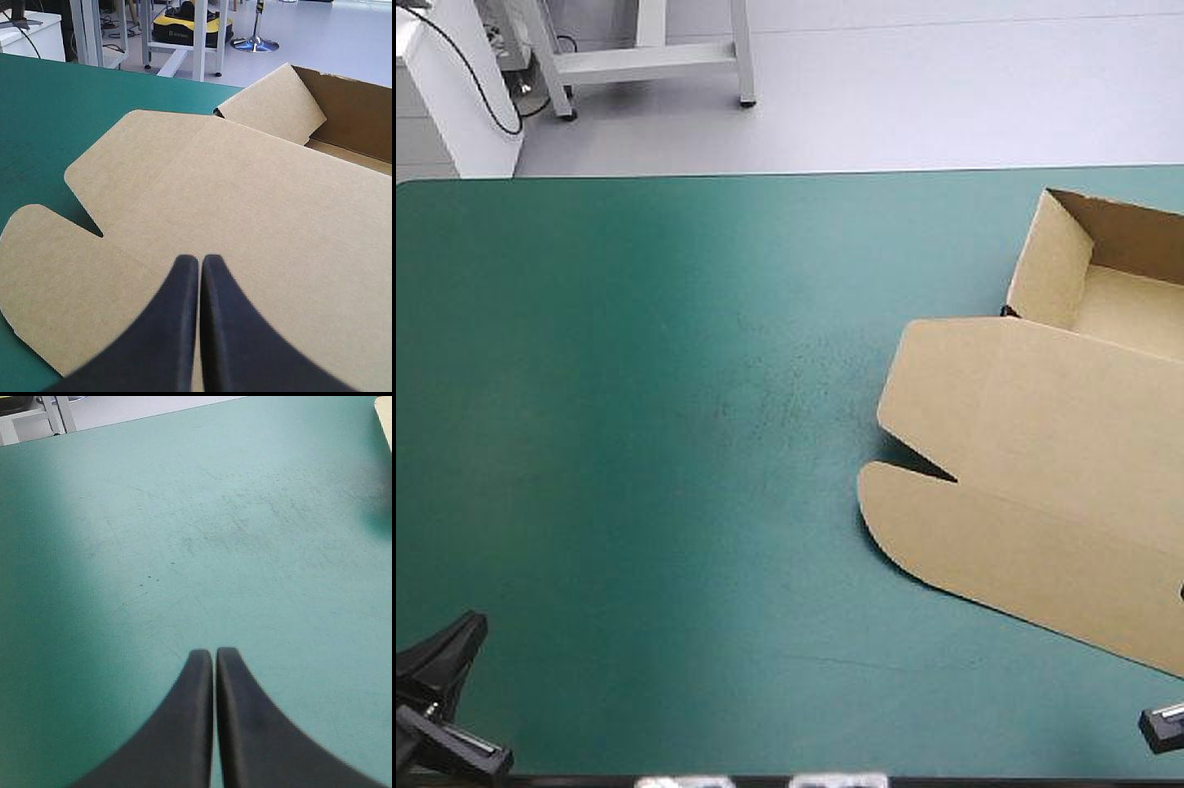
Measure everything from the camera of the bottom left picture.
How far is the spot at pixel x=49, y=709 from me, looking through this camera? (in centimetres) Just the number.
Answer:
31.2
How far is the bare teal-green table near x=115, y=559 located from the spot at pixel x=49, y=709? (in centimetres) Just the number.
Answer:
17.8
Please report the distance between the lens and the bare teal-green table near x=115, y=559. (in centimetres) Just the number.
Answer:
43.9
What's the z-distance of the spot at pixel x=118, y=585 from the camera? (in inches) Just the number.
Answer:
16.0
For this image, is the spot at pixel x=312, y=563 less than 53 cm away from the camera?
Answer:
Yes.
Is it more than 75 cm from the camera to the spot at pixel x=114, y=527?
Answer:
No.
